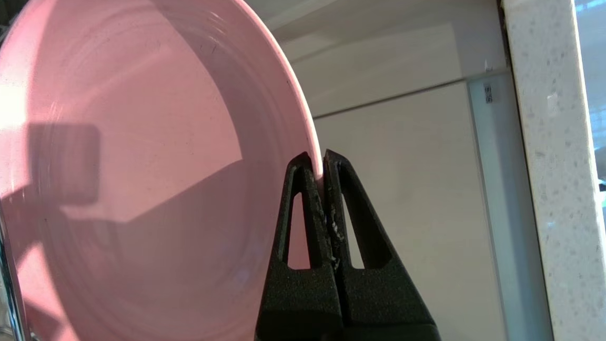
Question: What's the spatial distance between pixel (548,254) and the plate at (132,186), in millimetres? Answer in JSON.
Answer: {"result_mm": 307}

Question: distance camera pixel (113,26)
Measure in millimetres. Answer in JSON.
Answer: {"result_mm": 187}

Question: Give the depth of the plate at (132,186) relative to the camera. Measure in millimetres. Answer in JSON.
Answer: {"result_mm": 208}

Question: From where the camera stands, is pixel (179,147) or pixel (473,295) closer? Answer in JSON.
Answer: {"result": "pixel (179,147)"}

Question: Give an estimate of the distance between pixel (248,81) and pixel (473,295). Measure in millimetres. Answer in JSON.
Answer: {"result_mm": 300}

